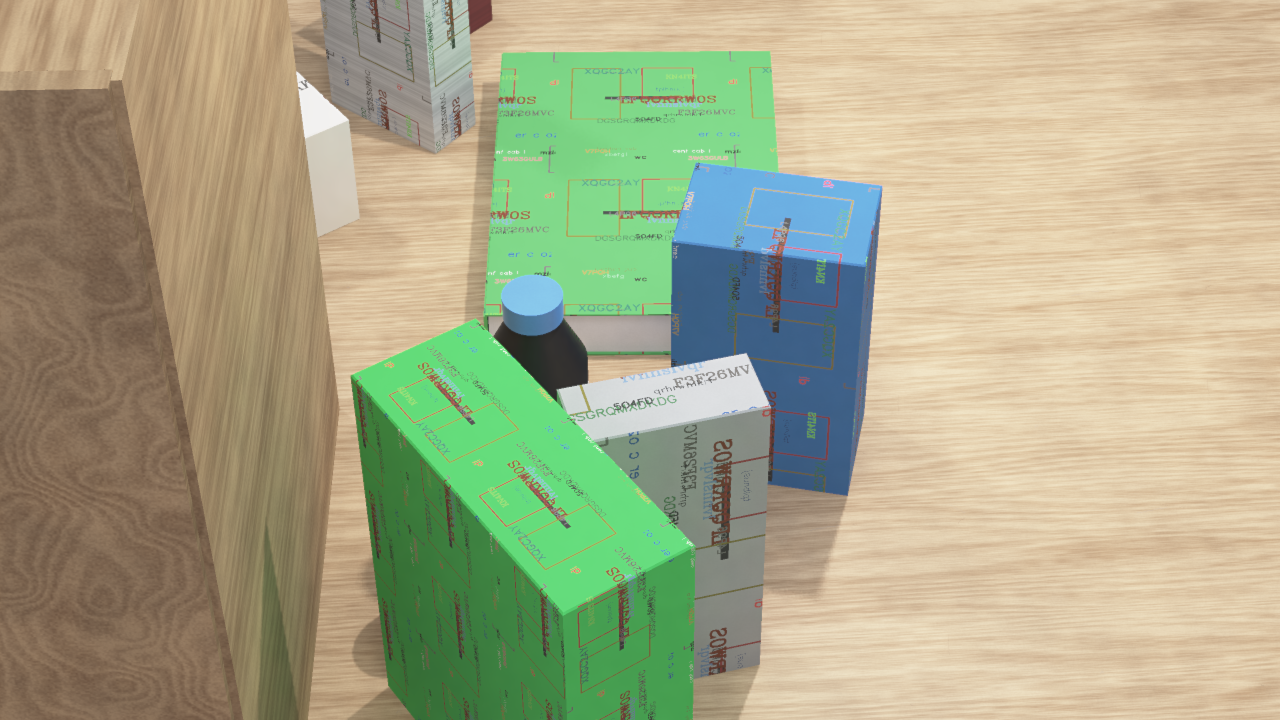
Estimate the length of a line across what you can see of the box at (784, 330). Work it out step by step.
True span ~ 9.9 cm
Edges: (671, 321), (869, 337)
Apparent span = sqrt((869 - 671)**2 + (337 - 321)**2) = 199 px
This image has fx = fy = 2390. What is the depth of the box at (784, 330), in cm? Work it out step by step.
Distance = focal length * true span / apparent span = 2390 * 9.9 / 199 = 118.9 cm
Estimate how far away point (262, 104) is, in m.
1.038
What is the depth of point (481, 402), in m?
1.009
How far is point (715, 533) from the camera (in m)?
1.099
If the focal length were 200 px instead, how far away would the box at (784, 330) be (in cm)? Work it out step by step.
Distance = focal length * true span / apparent span = 200 * 9.9 / 199 = 9.9 cm
